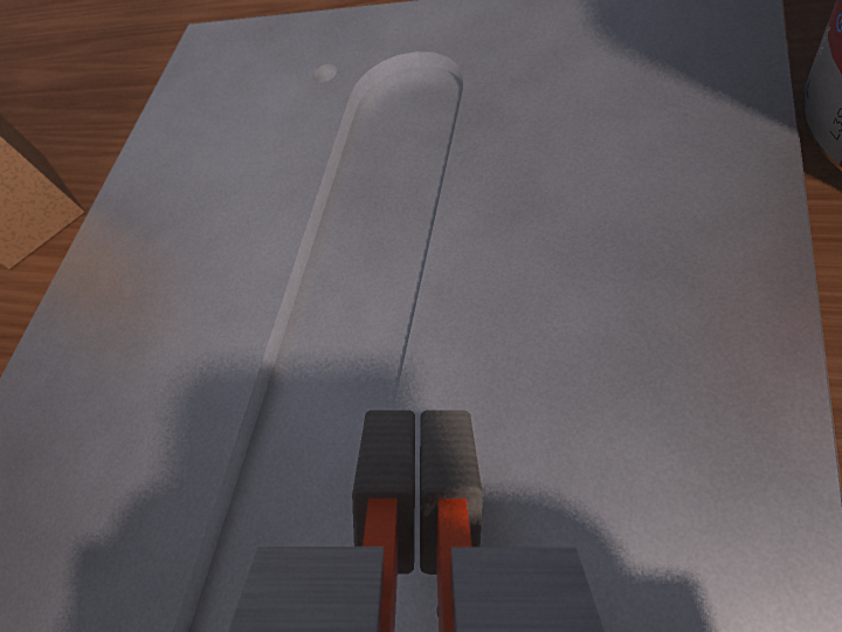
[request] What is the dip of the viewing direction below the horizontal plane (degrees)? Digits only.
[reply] 58
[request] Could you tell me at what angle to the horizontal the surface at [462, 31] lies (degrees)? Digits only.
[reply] 0
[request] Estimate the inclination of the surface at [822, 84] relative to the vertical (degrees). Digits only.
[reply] 0
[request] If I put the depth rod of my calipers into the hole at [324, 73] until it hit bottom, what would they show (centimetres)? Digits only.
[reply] 0.3
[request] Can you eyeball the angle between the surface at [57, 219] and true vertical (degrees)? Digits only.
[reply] 0
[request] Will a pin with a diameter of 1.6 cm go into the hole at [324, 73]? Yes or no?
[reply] no
